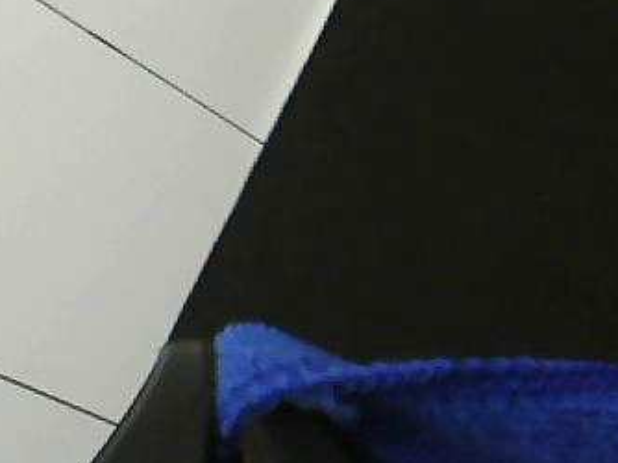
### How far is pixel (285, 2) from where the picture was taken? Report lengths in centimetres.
119.7 cm.

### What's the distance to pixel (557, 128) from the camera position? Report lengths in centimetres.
83.3 cm.

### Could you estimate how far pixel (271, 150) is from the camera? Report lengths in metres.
1.206 m.

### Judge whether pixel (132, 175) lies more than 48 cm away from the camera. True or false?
True.

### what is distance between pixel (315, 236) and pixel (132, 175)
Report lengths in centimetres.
25.9 cm.

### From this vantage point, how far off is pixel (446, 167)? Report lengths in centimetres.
92.1 cm.

